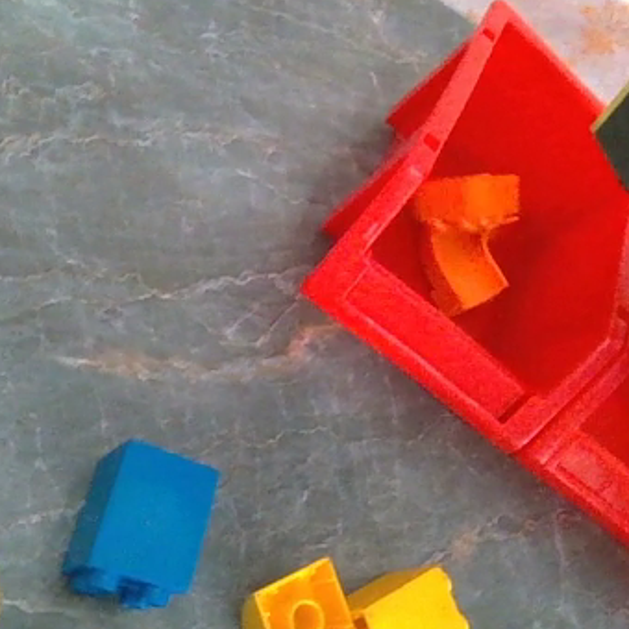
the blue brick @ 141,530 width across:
4.0 cm
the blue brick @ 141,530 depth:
21.4 cm
